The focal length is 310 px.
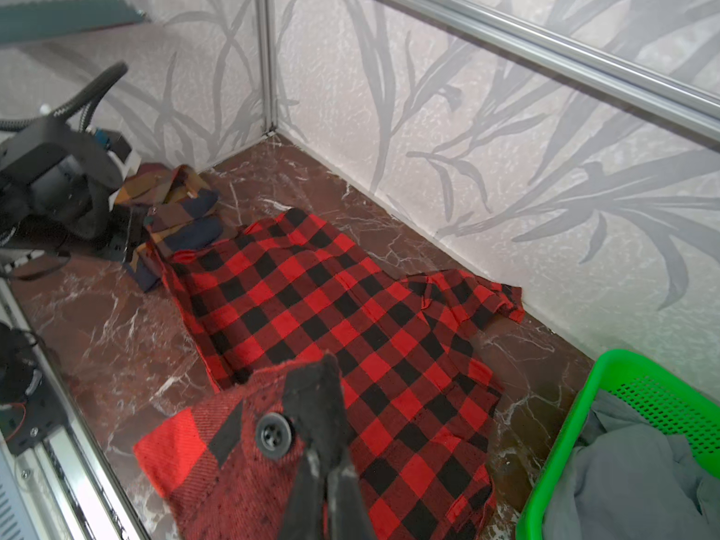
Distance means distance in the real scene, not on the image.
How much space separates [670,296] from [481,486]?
416 millimetres

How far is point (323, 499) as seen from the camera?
0.073 m

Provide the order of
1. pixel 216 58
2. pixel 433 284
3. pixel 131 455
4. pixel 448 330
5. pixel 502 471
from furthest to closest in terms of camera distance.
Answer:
pixel 216 58 > pixel 433 284 > pixel 448 330 > pixel 502 471 > pixel 131 455

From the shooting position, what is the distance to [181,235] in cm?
61.0

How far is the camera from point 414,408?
1.768 ft

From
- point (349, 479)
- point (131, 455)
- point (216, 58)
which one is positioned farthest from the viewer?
point (216, 58)

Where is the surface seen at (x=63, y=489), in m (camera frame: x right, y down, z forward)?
(-0.409, 0.283, 0.376)

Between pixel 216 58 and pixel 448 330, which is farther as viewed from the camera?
pixel 216 58

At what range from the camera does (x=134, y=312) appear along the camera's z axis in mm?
531

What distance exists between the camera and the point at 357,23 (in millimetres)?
634

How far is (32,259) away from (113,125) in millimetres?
308

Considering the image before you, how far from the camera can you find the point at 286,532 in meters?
0.060

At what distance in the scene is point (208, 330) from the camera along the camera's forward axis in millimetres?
536

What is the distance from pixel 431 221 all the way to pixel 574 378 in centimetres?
40.2

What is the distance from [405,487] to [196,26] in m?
0.917

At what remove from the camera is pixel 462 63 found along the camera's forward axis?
0.565 m

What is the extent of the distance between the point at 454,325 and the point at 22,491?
71.6cm

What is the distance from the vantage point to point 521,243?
0.674 m

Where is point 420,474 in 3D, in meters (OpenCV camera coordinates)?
(0.086, 0.285, 0.475)

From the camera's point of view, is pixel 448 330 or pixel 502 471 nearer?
pixel 502 471

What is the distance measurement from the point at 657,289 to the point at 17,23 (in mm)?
1051

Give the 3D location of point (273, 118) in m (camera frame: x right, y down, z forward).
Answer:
(-0.271, -0.432, 0.932)
